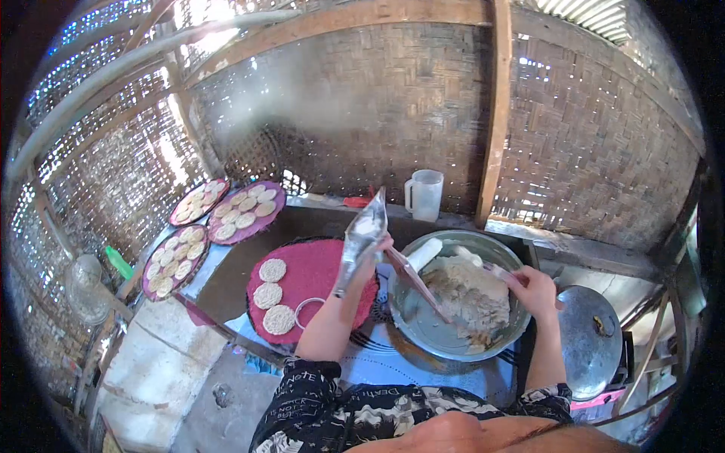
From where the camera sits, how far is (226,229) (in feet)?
2.365

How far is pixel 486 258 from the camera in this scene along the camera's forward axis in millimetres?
679

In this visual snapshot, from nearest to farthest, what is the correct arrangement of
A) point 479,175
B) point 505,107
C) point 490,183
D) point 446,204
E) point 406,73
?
point 505,107, point 406,73, point 490,183, point 479,175, point 446,204

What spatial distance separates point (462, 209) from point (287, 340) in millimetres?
738

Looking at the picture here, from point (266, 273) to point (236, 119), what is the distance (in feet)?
2.687

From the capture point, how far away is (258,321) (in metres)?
0.496

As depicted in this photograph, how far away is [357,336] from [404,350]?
0.488 feet

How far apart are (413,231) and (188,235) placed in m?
0.895

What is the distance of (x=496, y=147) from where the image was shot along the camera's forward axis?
1.829ft

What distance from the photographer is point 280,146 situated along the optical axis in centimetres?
93.2

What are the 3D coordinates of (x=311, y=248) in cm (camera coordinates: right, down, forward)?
(-14.9, 6.0, 66.8)

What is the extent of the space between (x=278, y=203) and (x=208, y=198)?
0.459m

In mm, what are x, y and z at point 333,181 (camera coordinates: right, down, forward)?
(-130, -205, 1009)

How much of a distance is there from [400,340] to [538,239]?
647mm

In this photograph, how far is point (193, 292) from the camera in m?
0.548

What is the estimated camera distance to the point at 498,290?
59.0 centimetres

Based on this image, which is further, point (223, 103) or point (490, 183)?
point (223, 103)

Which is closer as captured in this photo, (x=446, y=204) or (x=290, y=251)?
(x=290, y=251)

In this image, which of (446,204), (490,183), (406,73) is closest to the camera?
(406,73)

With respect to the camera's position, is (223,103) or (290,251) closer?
(290,251)

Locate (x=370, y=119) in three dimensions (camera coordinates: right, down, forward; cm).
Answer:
(2.6, -36.7, 72.8)

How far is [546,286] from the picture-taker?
30.1 centimetres

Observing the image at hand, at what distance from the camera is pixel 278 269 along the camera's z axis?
610 millimetres
